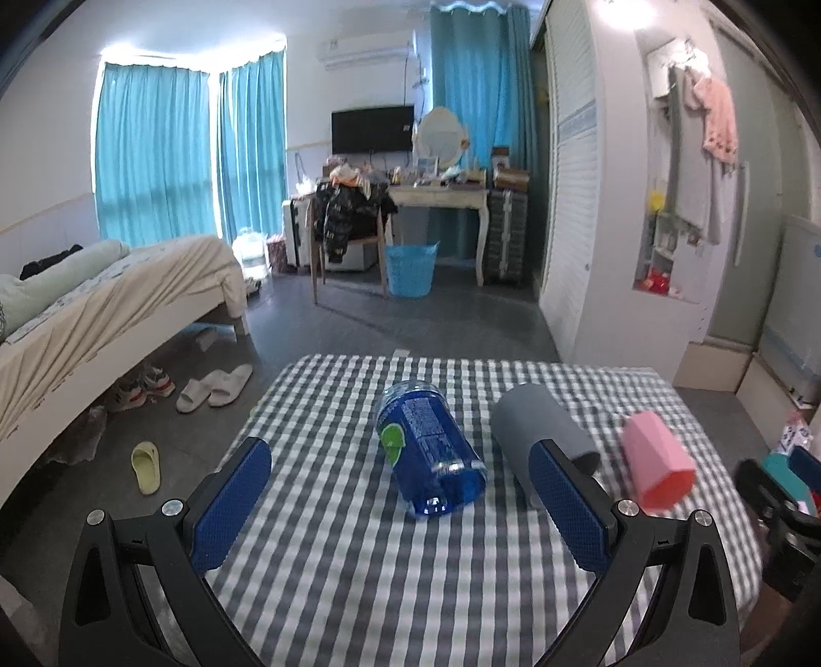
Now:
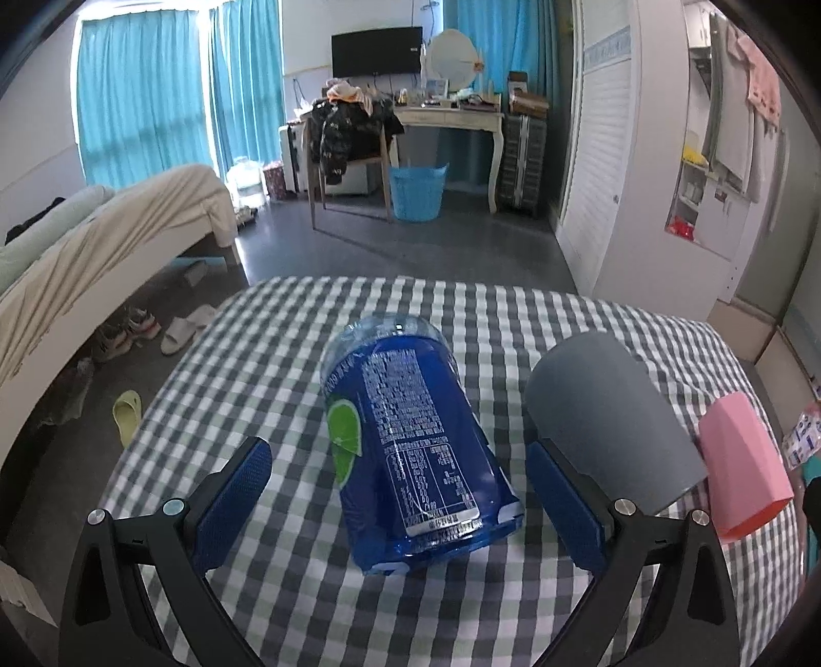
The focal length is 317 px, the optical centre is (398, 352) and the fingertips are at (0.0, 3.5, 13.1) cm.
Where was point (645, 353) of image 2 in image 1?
[583, 396]
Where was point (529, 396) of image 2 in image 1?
[491, 424]
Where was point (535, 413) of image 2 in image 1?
[499, 437]
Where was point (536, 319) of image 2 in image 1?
[502, 380]
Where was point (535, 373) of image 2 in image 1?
[493, 410]
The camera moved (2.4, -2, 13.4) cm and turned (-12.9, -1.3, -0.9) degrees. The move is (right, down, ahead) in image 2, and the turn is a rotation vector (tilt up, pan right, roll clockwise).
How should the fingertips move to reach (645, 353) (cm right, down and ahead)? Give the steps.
Same point in image 1: (583, 396)
Lens distortion: too large to triangulate
Depth: about 22.1 cm
Right of the camera: about 22.3 cm
Down from the camera: about 0.1 cm
Offset = (right, down, depth) - fingertips = (22.3, 0.1, 22.1) - (0.0, 3.5, 13.1) = (22.3, -3.4, 9.0) cm
Is that point where the fingertips would close? no
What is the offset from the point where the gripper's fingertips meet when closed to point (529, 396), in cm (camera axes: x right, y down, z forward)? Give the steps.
Same point in image 1: (491, 424)
Lens distortion: too large to triangulate
Depth: about 16.2 cm
Right of the camera: about 7.2 cm
Down from the camera: about 2.4 cm
Offset = (right, down, depth) - fingertips = (7.2, 2.4, 16.2) - (0.0, 3.5, 13.1) = (7.2, -1.1, 3.1) cm
Is that point where the fingertips would close? no
